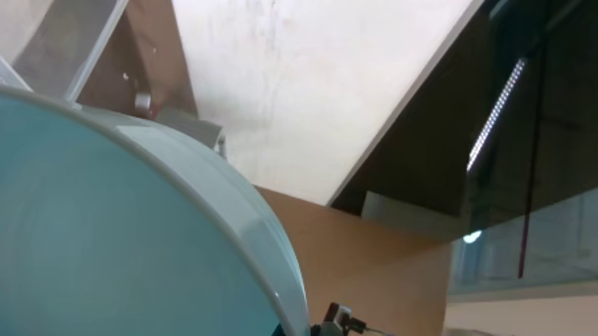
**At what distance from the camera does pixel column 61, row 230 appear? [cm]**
12.7cm.

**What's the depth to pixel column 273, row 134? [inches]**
36.0in.

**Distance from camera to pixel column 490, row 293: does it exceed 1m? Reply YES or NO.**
YES.

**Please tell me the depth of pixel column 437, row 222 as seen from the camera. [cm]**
144.4cm.

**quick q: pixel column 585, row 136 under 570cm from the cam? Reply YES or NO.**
YES.

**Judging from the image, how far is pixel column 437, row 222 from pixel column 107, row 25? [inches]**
53.5in.

